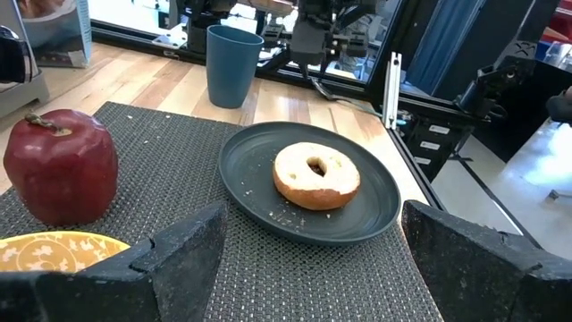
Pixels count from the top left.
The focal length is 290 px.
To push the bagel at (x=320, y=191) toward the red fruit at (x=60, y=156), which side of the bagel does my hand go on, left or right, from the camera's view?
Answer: right
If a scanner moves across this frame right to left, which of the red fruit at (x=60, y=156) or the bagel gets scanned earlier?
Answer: the bagel
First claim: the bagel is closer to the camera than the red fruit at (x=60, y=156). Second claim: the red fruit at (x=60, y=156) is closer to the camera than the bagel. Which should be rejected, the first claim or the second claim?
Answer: the first claim
